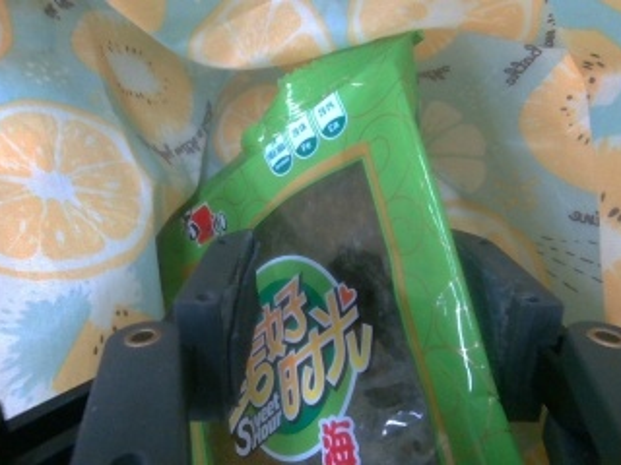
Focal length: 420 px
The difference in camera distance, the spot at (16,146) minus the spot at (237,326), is 4.3 centimeters.
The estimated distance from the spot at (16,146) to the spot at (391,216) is 11.2 centimeters.
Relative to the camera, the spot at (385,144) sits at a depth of 8.2 centimeters.
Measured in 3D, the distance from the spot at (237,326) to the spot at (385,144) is 4.5 centimeters.
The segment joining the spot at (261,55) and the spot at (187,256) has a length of 7.3 centimeters.
